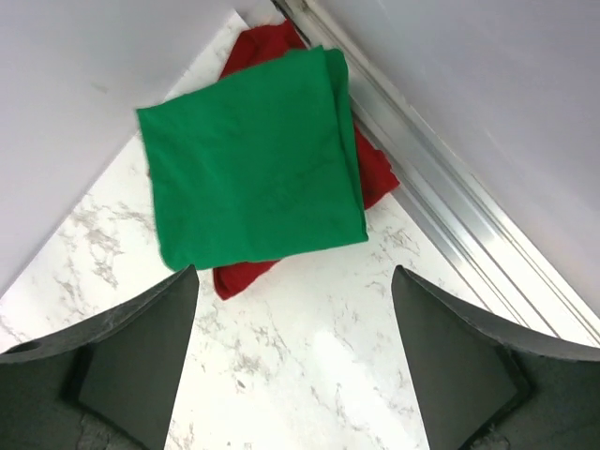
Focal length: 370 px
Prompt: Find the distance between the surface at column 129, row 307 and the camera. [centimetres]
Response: Somewhere near 10.2 centimetres.

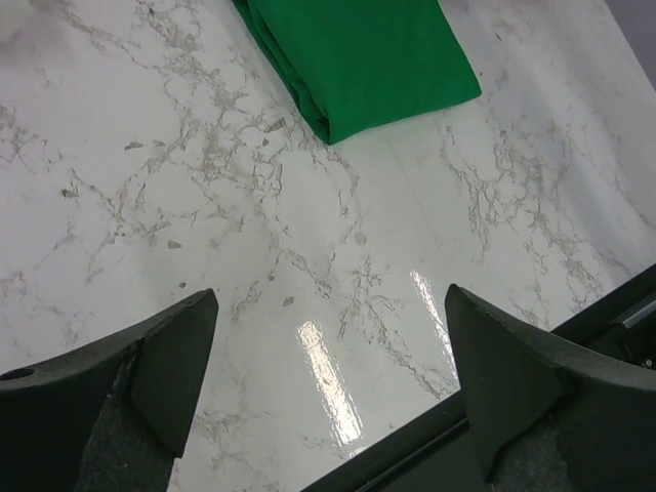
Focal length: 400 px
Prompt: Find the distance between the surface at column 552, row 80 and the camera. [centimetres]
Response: Somewhere near 54.8 centimetres.

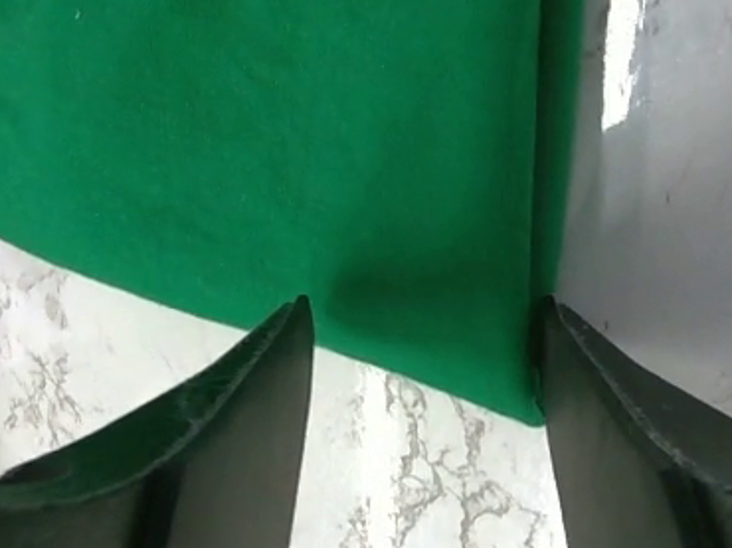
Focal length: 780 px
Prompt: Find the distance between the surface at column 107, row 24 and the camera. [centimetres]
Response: Somewhere near 17.8 centimetres.

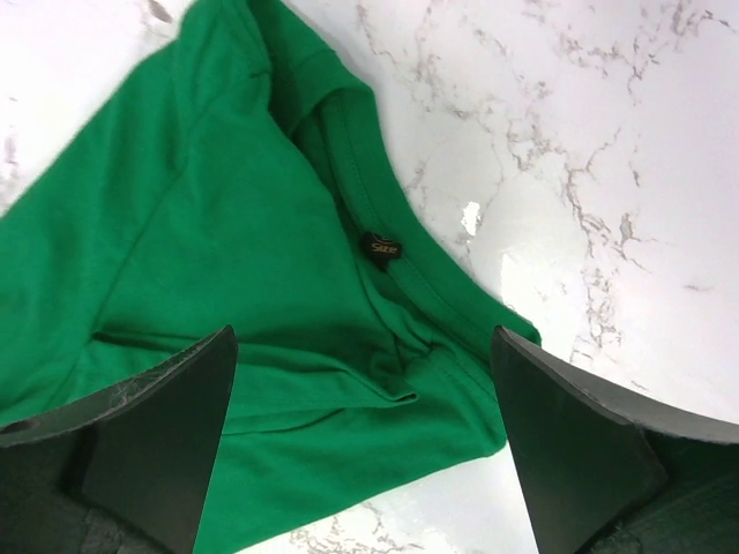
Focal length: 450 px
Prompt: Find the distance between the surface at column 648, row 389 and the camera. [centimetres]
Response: Somewhere near 20.6 centimetres.

